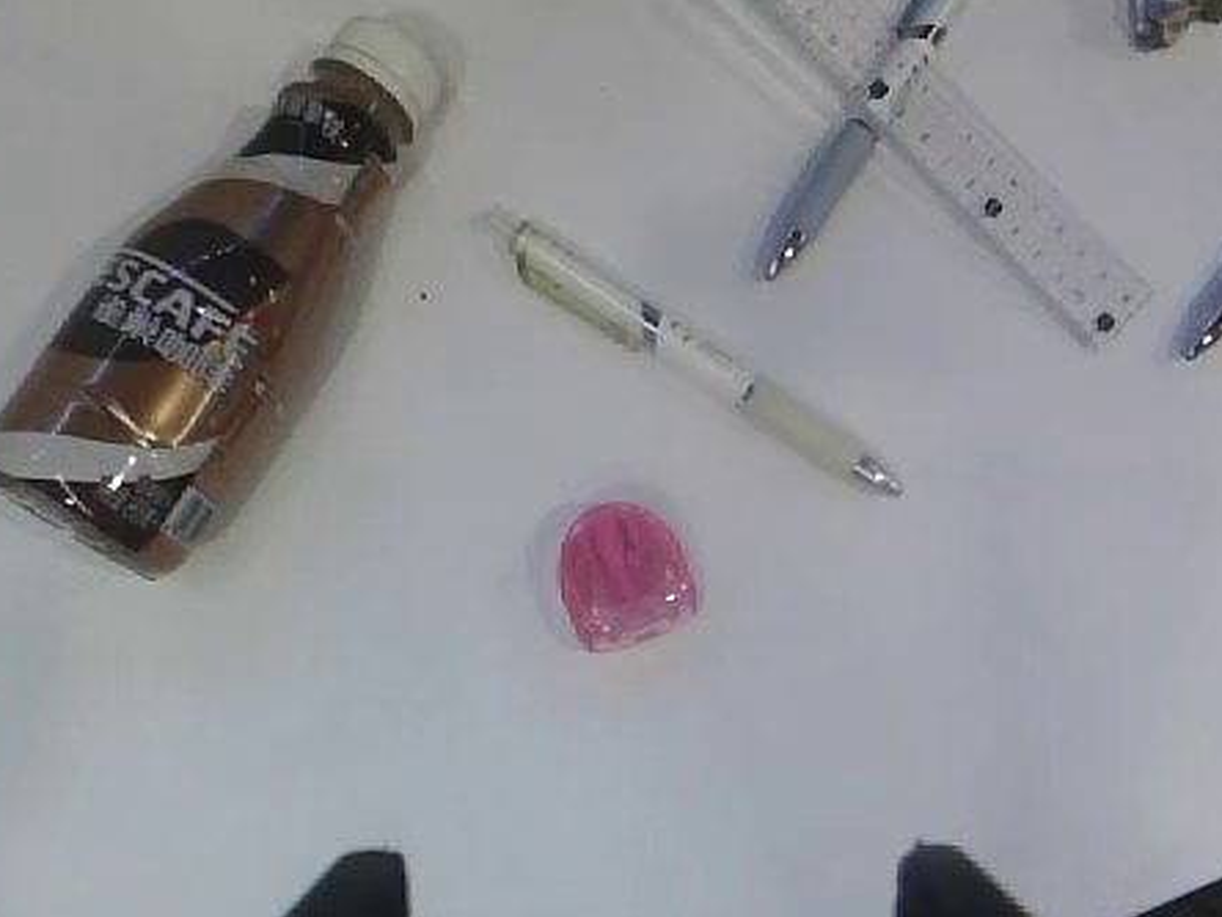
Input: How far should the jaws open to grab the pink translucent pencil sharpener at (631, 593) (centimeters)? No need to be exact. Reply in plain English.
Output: Just about 4 centimeters.
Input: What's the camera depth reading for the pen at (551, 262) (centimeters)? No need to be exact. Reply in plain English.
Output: Maybe 40 centimeters.
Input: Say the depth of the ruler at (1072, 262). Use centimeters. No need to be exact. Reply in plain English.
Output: 42 centimeters or so.
